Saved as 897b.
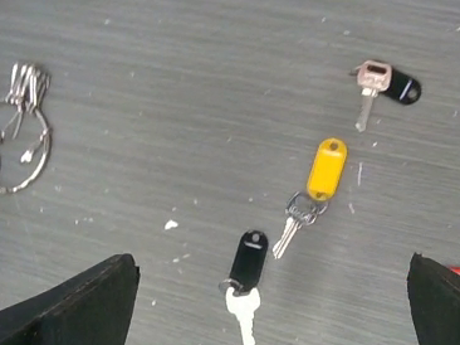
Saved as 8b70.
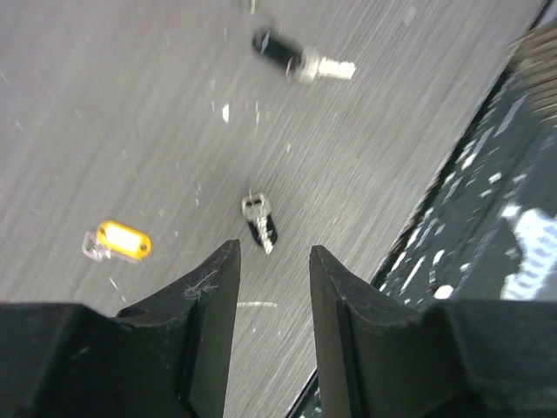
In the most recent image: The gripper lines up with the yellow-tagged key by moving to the left.
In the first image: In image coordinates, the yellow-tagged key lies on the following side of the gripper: right.
